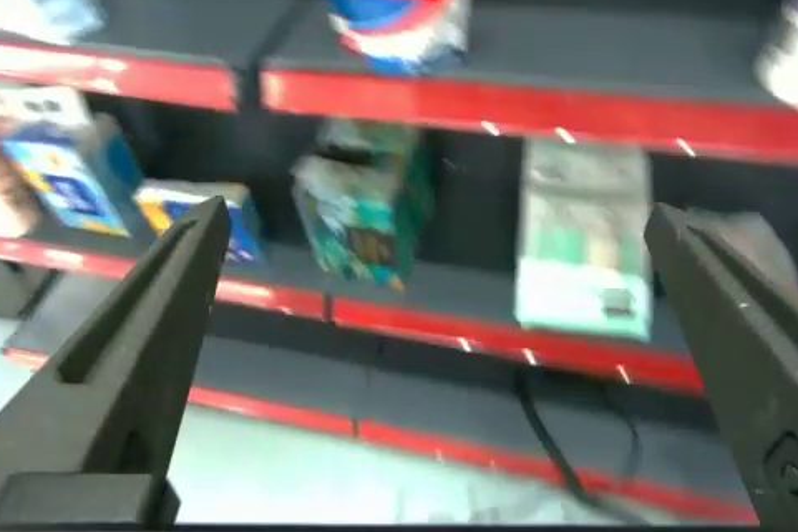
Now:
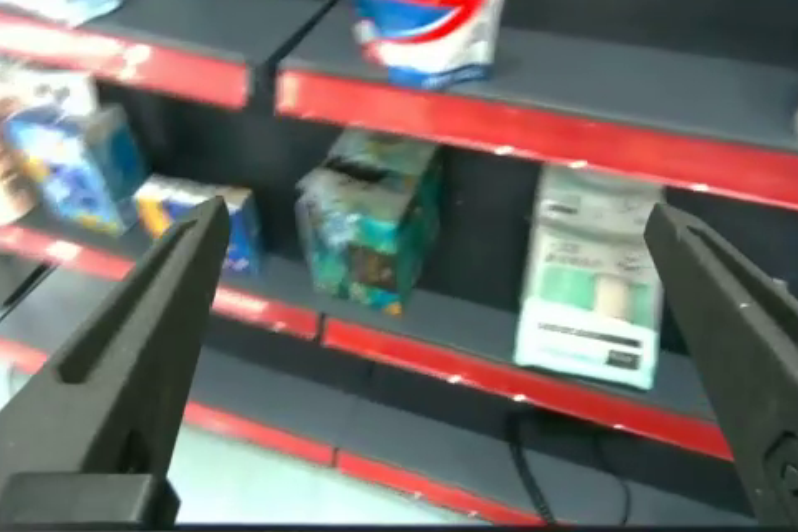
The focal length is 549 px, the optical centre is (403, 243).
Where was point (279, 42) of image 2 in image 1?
[257, 39]
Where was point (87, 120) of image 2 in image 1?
[80, 131]
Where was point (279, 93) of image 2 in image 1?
[264, 92]
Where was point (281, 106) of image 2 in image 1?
[267, 104]
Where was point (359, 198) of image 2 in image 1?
[353, 182]
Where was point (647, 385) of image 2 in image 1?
[644, 333]
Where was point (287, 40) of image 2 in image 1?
[265, 37]
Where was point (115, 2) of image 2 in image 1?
[100, 22]
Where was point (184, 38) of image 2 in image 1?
[168, 48]
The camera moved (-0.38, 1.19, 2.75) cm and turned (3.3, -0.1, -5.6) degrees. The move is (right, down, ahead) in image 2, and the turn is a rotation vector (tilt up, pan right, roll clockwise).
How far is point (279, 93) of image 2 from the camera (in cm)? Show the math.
In image 1: (264, 92)
Lens distortion: small
Corrected for the turn = (264, 92) rotated by (-3.3, 0.1, 5.6) degrees = (281, 113)
Shift in y = 113 - 93 = 20 px
Pixels from centre = 113 - 243 = -130 px
Depth = (focal length * move down - pixels from centre * move ahead) / shift = (549 * 1.19 - (-130) * 2.75) / 20 = (653.31 - (-357.5)) / 20 = 1010.81 / 20 = 50.5 cm
